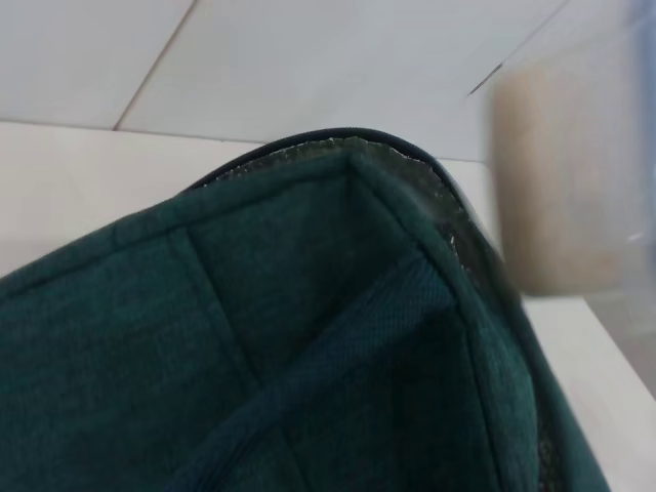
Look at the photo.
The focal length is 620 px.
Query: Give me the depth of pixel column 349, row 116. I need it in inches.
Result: 23.0 in.
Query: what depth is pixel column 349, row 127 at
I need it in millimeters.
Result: 565 mm.
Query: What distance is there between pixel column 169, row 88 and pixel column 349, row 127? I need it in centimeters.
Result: 18.6 cm.
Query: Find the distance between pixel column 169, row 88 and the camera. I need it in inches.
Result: 16.9 in.
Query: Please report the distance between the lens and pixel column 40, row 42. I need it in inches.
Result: 13.6 in.
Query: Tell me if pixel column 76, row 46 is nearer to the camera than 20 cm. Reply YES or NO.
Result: NO.
